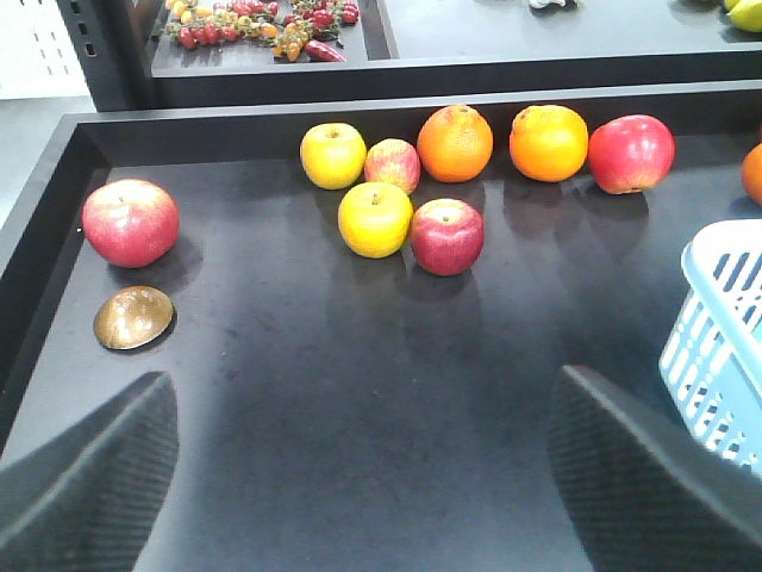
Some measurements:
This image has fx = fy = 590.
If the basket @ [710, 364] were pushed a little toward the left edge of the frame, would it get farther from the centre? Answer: no
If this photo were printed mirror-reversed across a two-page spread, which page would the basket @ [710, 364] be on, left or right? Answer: left
